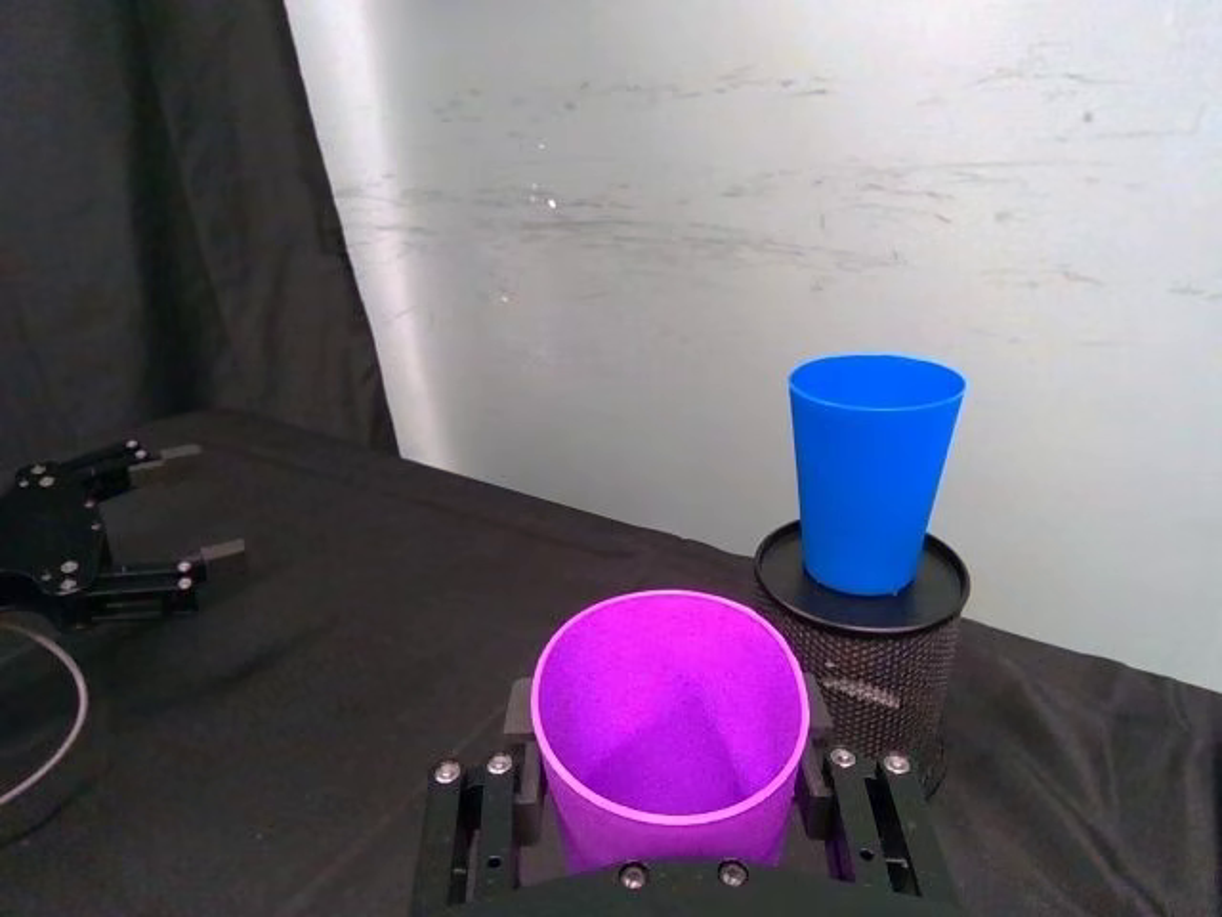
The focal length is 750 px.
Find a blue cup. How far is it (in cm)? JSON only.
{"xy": [875, 415], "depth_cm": 25.3}
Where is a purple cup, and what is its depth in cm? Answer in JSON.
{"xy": [669, 696], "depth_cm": 17.1}
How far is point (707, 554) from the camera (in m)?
0.49
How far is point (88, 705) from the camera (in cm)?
40.1
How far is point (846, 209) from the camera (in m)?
0.66
